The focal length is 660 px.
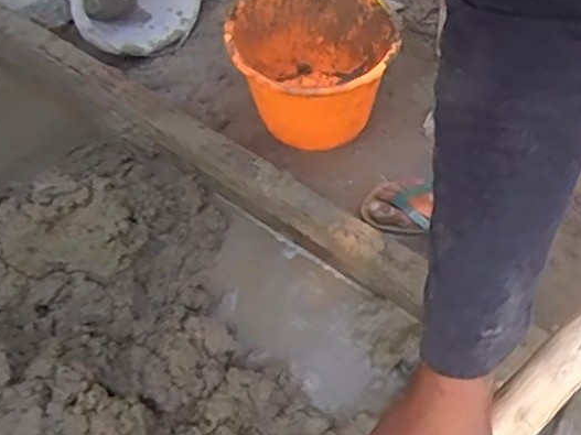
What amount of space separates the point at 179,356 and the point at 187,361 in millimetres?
14

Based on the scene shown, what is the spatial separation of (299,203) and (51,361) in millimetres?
377

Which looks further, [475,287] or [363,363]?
[363,363]

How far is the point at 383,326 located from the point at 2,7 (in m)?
0.97

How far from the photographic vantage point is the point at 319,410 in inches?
35.18

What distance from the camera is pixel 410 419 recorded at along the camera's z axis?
1.312 feet

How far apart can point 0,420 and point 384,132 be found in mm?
750

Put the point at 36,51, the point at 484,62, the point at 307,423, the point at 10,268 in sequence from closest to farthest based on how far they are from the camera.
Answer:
the point at 484,62 < the point at 307,423 < the point at 10,268 < the point at 36,51

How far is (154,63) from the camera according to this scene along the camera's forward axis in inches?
55.05

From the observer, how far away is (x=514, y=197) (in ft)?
1.15

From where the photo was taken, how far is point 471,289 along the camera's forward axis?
37.0 centimetres

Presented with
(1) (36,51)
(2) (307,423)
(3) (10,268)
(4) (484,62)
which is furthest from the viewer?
(1) (36,51)

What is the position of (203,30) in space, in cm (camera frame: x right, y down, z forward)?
(-17.9, -40.6, 144.2)

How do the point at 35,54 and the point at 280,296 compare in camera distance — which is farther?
the point at 35,54

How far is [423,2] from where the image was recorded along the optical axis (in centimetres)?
147.6

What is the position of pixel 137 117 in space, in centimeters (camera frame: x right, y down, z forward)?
(-24.2, -16.9, 114.0)

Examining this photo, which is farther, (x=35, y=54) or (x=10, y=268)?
(x=35, y=54)

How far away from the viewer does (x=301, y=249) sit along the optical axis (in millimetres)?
1055

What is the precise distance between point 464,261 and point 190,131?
0.78 meters

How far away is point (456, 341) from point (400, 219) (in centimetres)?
73.3

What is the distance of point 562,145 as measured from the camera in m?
0.35

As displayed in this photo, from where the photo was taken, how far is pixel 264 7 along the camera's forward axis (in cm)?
119.3

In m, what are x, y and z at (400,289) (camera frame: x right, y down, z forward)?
(0.162, 0.103, 0.947)
